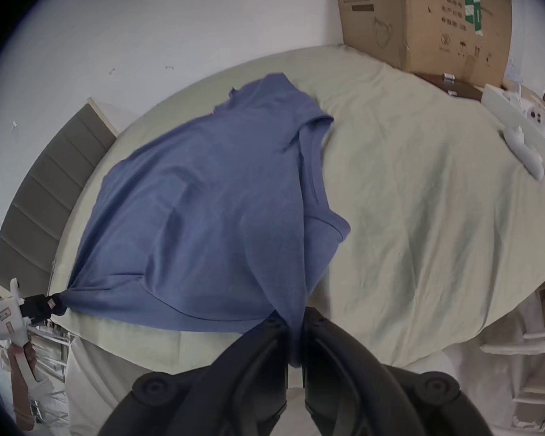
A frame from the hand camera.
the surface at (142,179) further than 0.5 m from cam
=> no
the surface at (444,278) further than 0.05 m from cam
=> yes
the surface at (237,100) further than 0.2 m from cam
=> yes
